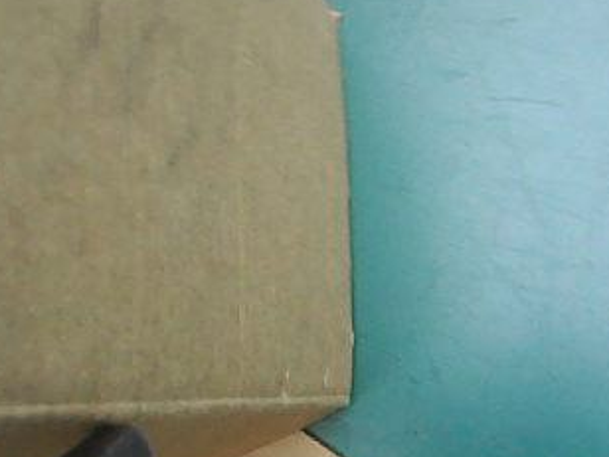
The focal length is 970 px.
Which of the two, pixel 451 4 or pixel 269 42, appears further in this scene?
pixel 451 4

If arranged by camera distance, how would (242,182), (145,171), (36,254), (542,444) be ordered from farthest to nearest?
1. (542,444)
2. (242,182)
3. (145,171)
4. (36,254)

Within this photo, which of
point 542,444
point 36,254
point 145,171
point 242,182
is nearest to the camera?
point 36,254

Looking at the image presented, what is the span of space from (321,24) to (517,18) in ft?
0.172

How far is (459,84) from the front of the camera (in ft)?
0.833

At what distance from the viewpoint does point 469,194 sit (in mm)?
249

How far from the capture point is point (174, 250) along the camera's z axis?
148mm

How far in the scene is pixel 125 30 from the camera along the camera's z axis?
13.9cm

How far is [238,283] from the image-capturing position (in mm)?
172

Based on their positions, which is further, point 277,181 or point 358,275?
point 358,275

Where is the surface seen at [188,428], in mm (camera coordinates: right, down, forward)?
(-18, 32, 160)

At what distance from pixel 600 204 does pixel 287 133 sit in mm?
86

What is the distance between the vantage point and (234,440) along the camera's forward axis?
207mm

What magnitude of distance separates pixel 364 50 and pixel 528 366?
94 millimetres

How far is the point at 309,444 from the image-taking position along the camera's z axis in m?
0.245

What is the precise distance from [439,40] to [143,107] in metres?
0.133

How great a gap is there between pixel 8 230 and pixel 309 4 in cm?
13.9

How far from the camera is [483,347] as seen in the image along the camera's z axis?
24.2 centimetres

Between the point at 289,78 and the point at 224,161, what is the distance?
47 mm

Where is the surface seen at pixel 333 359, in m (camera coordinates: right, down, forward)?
(0.007, 0.031, 0.230)

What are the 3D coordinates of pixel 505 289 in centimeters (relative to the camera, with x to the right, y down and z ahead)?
(5.1, 1.6, 24.3)

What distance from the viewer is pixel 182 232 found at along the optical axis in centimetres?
15.1

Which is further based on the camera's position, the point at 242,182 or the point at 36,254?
the point at 242,182
